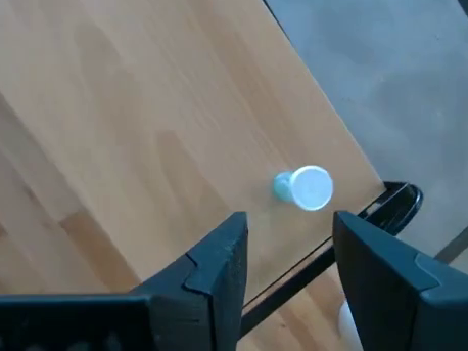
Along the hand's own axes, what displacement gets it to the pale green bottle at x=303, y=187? 0.5 inches right; 1.0 inches down; 3.3 inches forward
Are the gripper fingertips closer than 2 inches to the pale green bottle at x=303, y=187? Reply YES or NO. NO
